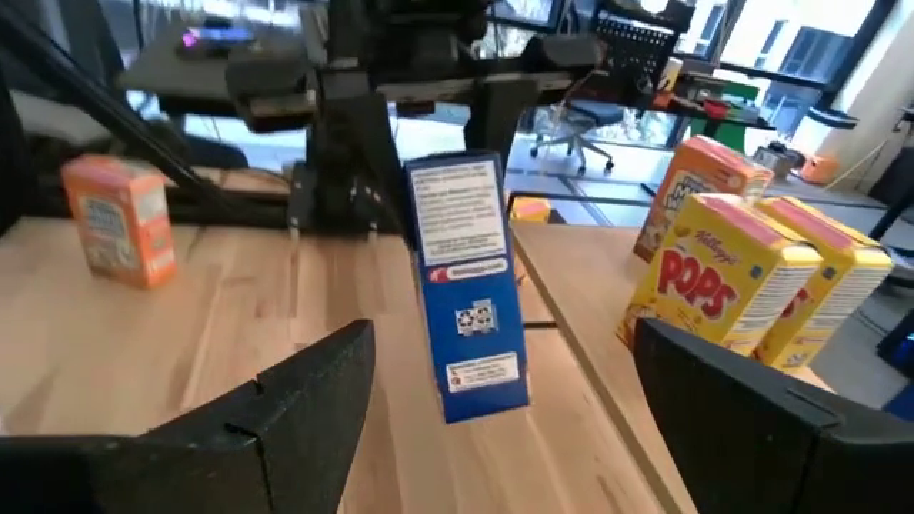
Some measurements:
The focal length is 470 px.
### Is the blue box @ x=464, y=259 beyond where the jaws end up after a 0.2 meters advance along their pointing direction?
no

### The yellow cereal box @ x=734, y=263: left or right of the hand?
right

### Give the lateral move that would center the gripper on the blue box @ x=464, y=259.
0.011 meters to the left

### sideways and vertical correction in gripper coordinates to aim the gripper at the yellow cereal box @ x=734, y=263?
0.146 meters to the right, 0.043 meters down

